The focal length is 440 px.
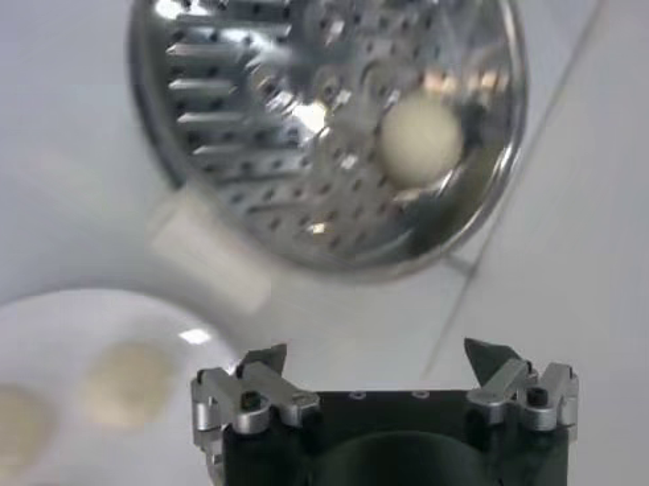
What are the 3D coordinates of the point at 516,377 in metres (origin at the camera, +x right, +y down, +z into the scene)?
(0.076, 0.053, 0.166)

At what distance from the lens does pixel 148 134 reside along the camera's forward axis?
0.29m

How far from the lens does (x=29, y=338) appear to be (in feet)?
1.32

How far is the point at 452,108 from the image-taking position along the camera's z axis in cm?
37.1

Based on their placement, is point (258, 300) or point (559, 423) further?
point (258, 300)

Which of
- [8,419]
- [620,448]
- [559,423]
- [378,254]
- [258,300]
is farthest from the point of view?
[620,448]

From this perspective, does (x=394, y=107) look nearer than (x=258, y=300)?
No

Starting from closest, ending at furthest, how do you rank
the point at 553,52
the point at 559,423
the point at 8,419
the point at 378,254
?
the point at 559,423
the point at 378,254
the point at 8,419
the point at 553,52

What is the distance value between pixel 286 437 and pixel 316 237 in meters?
0.23

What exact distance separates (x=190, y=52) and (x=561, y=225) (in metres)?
0.59

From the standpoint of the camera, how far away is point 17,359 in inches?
15.83

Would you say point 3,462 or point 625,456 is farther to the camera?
point 625,456

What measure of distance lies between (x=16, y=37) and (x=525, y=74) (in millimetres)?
444

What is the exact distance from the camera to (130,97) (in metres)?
0.44

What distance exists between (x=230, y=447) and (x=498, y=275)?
56.8 centimetres

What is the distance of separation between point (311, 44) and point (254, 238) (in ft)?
0.57

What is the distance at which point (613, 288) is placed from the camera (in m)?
0.72

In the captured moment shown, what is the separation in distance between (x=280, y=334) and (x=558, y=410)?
387mm

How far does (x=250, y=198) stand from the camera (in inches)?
13.35

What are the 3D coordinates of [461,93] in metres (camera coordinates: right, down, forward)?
(0.123, -0.134, 0.383)

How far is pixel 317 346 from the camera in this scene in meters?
0.53

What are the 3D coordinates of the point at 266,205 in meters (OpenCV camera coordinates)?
(-0.044, -0.029, 0.344)

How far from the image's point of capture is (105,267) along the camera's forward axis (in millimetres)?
434
